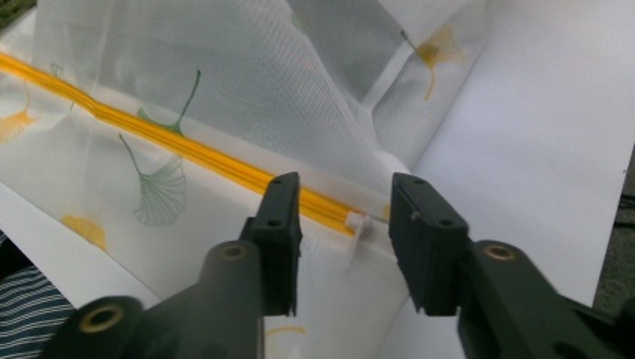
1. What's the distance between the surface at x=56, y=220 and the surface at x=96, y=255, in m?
approximately 0.048 meters
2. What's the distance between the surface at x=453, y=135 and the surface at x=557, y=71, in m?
approximately 0.099 meters
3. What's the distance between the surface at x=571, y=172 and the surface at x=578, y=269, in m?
approximately 0.061 meters
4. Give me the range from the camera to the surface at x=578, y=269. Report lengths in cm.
approximately 16.9 centimeters
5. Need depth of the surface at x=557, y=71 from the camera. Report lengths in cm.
approximately 23.6 centimeters
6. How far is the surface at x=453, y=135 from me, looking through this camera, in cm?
approximately 21.9 centimeters
